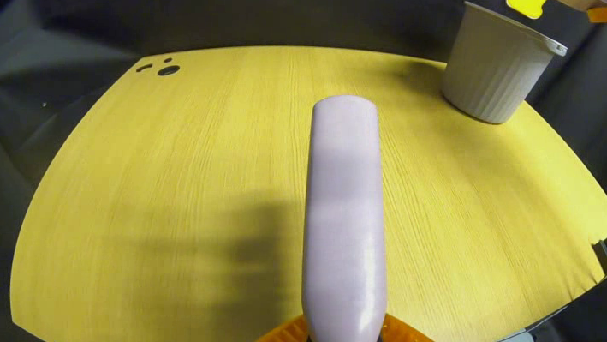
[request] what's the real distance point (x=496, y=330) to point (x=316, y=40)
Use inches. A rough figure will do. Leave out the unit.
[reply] 28
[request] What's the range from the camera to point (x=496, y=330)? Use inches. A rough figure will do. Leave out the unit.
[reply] 7
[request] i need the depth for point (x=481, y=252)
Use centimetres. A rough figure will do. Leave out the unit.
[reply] 25
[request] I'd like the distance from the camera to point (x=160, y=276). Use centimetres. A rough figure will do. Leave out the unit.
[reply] 23
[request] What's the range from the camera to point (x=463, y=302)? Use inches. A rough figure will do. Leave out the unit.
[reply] 8
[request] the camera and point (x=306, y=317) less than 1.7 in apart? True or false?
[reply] false
